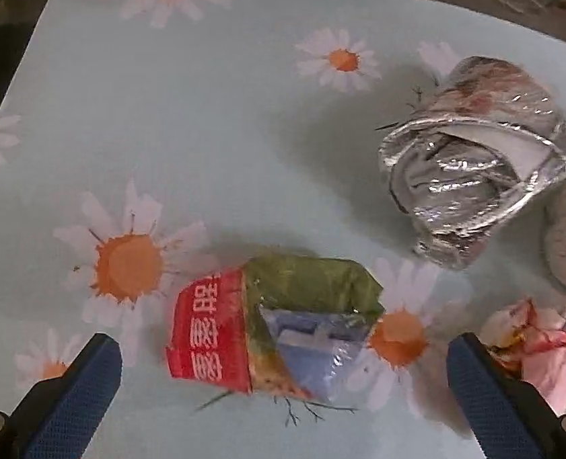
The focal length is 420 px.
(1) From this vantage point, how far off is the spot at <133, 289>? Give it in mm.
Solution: 147mm
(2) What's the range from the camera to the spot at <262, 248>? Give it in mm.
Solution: 157mm
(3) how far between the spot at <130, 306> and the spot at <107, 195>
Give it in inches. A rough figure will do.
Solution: 2in
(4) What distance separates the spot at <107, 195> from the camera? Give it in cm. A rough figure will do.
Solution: 16cm
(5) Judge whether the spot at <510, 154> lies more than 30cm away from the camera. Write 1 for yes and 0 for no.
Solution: 0
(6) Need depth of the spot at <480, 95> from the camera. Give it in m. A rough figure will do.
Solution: 0.13m
